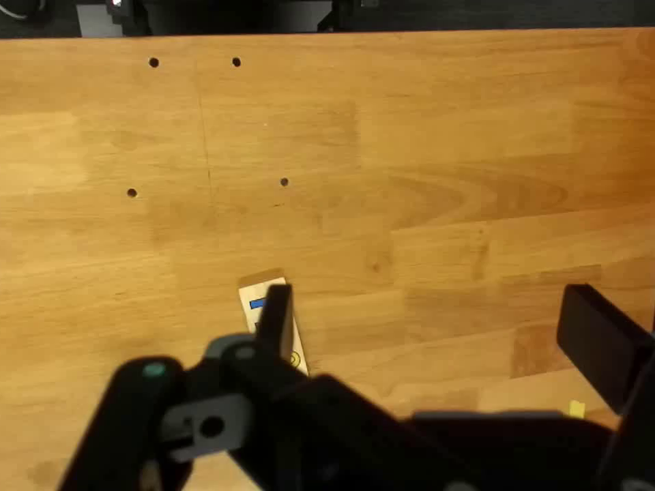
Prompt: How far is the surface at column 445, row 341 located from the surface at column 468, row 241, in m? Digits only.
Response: 0.136

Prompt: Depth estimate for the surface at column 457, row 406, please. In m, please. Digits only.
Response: 0.677

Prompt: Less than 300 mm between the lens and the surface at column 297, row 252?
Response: No

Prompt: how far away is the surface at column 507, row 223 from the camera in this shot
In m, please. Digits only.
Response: 0.622

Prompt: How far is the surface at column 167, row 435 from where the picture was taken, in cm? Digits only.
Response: 9.5

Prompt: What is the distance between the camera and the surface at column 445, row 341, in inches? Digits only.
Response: 25.5

